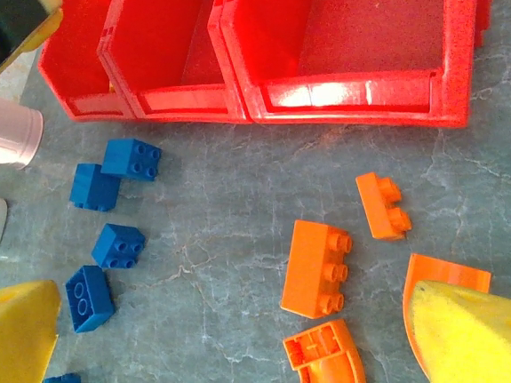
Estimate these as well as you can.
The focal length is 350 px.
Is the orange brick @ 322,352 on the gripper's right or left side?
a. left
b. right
b
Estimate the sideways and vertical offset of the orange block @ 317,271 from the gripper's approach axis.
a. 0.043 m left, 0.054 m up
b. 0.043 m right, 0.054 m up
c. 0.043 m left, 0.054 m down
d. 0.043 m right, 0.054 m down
d
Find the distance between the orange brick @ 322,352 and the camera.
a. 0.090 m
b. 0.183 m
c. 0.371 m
b
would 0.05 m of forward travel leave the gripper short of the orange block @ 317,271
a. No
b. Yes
b
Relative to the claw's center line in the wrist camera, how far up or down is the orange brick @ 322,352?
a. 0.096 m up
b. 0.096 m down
b
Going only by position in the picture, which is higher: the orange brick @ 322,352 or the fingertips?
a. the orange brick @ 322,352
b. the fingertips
b
